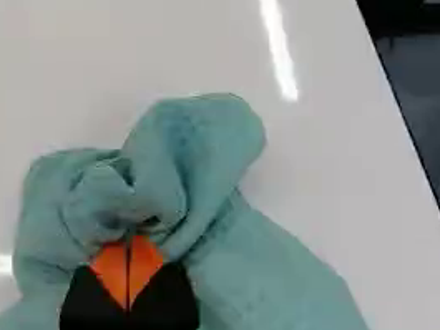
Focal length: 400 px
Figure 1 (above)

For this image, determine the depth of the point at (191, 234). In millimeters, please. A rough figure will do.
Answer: Somewhere near 173 mm.
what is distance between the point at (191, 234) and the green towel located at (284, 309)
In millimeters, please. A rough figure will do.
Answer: It's about 52 mm.
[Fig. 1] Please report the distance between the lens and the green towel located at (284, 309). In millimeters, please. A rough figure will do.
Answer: Approximately 181 mm.
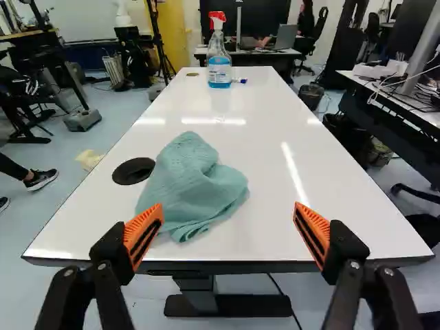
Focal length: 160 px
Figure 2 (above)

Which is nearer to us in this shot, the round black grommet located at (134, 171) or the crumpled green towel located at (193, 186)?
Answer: Going with the crumpled green towel.
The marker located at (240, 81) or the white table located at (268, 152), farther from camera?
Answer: That would be the marker.
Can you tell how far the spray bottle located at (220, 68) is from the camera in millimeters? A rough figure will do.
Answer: 710 mm.
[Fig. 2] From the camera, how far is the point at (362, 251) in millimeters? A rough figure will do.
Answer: It's about 108 mm away.
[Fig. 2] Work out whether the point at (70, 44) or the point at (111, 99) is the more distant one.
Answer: The farther one is the point at (70, 44).
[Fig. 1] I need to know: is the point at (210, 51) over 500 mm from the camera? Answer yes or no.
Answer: No.
